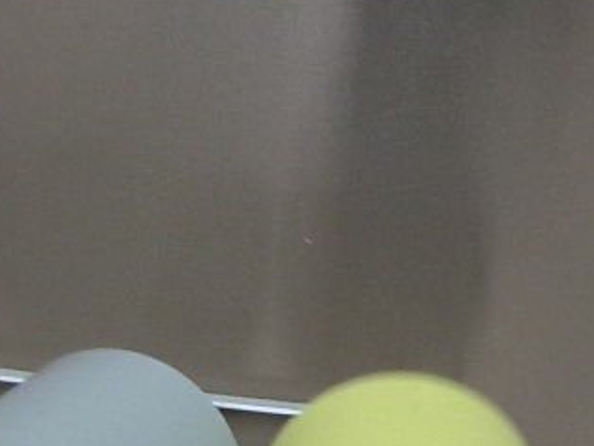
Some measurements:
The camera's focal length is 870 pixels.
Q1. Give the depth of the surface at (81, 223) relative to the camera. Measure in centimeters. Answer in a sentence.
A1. The surface at (81, 223) sits about 32 centimeters away.

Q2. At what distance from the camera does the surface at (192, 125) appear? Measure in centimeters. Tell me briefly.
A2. About 32 centimeters.

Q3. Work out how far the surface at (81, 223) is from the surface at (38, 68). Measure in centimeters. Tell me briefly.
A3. About 6 centimeters apart.

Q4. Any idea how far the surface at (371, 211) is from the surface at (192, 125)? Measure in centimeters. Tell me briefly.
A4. Estimated: 7 centimeters.

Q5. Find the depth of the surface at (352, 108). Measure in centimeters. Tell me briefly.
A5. Around 32 centimeters.

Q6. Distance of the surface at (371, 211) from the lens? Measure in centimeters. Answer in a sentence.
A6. That's 32 centimeters.

